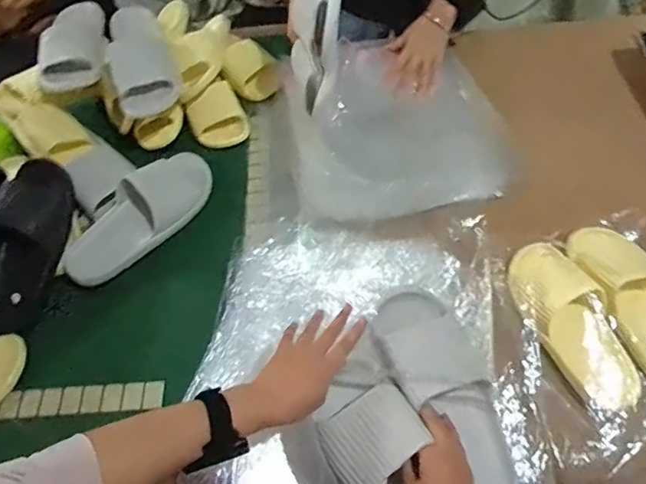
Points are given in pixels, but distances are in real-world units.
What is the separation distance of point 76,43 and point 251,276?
0.541 m

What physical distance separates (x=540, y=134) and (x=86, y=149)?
2.894 feet

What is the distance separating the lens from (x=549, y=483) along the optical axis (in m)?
0.625

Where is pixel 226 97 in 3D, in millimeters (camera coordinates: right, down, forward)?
(-177, -265, 942)

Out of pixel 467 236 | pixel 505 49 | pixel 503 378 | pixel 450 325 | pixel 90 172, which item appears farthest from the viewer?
pixel 505 49

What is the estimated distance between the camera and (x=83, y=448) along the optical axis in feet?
1.371

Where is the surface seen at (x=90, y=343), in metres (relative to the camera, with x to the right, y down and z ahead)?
(-0.346, 0.151, 0.766)

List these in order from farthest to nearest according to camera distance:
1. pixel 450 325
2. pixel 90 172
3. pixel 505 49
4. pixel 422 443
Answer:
1. pixel 505 49
2. pixel 90 172
3. pixel 450 325
4. pixel 422 443

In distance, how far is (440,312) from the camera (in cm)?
61.1

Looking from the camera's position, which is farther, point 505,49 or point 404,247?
point 505,49

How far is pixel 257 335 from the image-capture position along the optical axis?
730 mm

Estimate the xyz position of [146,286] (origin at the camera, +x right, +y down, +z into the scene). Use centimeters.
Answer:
(-27.6, 7.0, 80.7)

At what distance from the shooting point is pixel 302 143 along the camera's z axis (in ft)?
2.994

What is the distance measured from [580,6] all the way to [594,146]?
1.804ft

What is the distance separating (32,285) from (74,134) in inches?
12.07

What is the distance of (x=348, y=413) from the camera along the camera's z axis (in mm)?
566

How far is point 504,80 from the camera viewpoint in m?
1.088

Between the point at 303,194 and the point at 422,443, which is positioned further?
the point at 303,194

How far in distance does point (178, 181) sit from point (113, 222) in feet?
0.407

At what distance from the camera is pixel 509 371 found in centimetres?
69.3

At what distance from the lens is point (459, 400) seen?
0.604 m

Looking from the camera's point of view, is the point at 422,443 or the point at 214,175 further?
the point at 214,175

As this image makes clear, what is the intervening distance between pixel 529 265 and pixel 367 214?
0.838 feet
